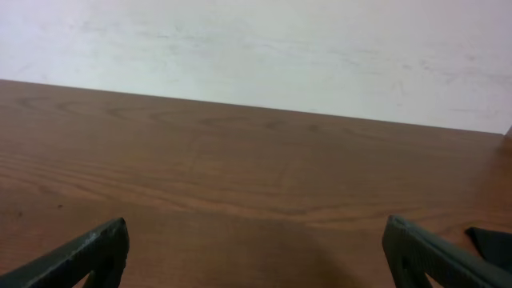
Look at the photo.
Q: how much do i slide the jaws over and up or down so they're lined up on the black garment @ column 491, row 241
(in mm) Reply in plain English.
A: Before approaching the black garment @ column 491, row 241, the arm must first move 286 mm right and 166 mm down.
